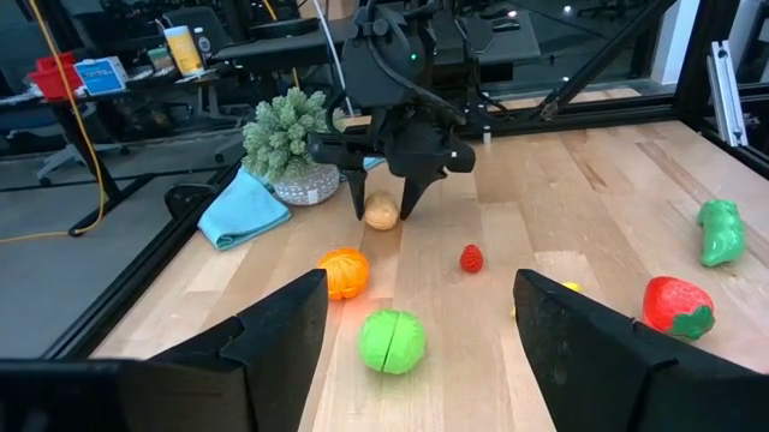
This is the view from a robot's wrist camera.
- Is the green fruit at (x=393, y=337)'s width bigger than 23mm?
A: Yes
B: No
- A
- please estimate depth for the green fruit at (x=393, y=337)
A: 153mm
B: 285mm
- B
